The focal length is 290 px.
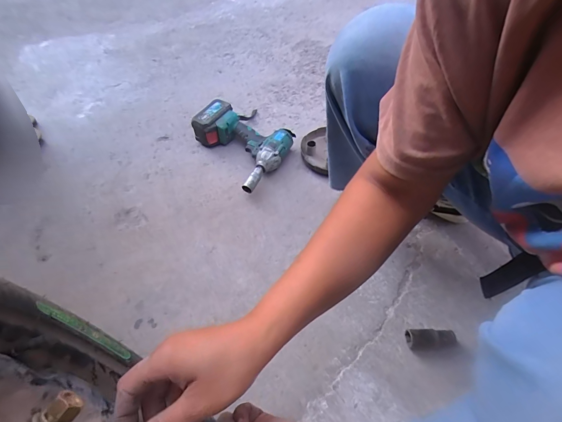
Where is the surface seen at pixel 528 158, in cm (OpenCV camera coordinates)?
(16.5, -3.5, 19.3)

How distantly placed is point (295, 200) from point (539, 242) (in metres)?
0.49

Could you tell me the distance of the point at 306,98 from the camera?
90.4 centimetres

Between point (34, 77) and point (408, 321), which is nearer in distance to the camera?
point (408, 321)

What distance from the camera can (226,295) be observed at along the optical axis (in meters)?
0.55

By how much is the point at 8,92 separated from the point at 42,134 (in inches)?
8.16

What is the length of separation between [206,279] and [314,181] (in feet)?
1.12

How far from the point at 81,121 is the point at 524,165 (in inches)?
39.13

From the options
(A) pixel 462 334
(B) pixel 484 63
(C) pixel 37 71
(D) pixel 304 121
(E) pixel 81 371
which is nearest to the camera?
(B) pixel 484 63

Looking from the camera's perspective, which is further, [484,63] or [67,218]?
[67,218]

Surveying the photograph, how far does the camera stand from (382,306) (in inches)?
21.36

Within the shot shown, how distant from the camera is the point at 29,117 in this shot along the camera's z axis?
78.4 centimetres

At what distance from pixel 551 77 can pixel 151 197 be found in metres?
0.68

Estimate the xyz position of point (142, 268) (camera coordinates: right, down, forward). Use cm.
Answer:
(-27.3, 11.3, 57.4)

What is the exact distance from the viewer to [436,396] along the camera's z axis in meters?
0.46

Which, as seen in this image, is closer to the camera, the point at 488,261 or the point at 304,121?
the point at 488,261

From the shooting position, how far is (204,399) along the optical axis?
222 mm

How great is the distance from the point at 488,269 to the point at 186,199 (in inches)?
25.61

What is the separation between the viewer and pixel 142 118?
2.794 feet

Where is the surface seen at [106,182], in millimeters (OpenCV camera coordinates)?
(-428, -70, 713)

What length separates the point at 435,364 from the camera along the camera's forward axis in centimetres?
48.4

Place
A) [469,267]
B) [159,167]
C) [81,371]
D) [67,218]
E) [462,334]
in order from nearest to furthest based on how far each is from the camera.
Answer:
[81,371], [462,334], [469,267], [67,218], [159,167]

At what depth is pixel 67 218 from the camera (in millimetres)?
645
